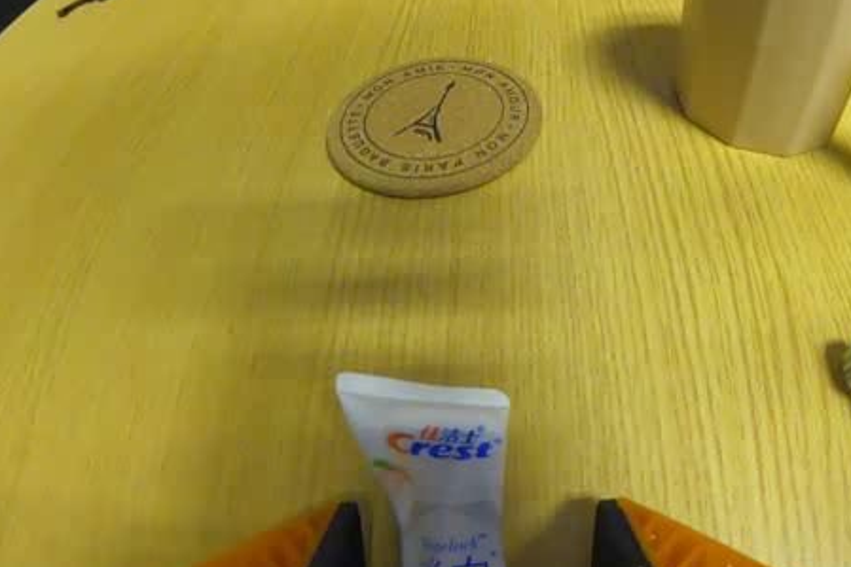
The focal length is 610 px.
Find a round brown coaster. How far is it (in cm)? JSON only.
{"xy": [433, 131], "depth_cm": 24.7}
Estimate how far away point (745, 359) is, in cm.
17.6
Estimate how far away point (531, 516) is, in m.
0.152
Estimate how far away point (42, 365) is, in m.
0.189
